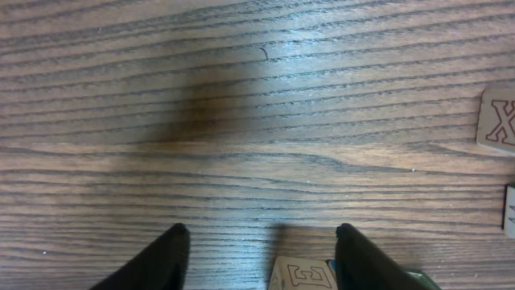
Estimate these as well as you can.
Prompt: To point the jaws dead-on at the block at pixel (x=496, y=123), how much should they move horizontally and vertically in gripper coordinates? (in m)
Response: right: 0.118 m, up: 0.026 m

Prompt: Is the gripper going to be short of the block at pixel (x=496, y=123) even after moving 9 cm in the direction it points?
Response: no

